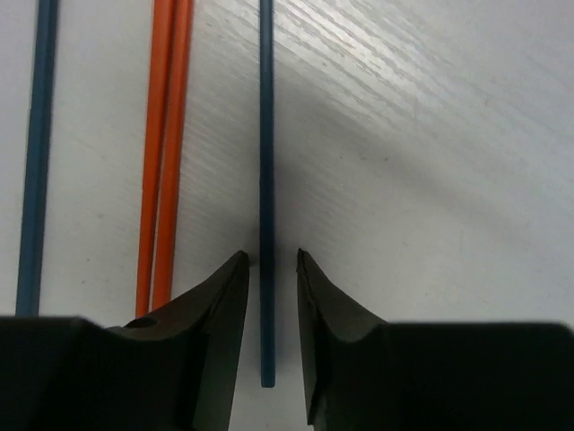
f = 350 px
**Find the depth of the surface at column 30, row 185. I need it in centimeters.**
Roughly 13.8 cm

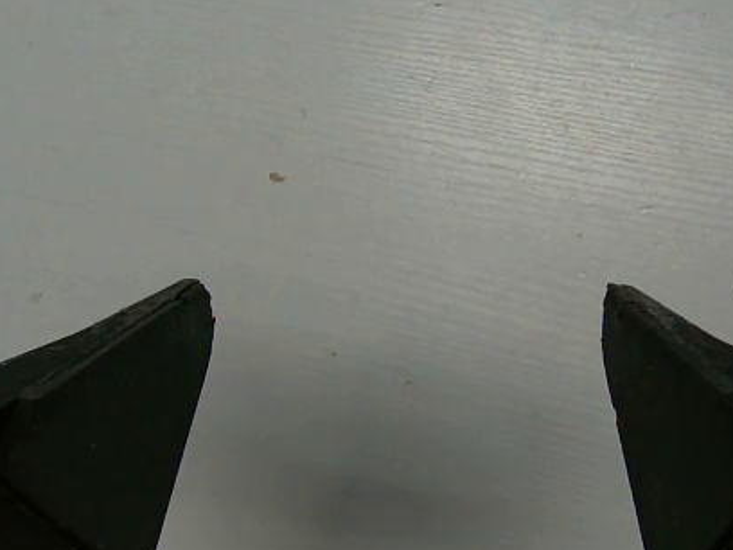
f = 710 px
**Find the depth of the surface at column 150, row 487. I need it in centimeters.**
Roughly 12.4 cm

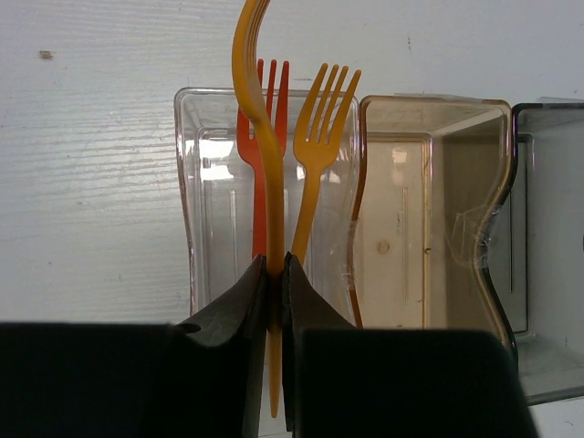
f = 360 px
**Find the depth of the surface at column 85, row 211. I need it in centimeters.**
Roughly 20.2 cm

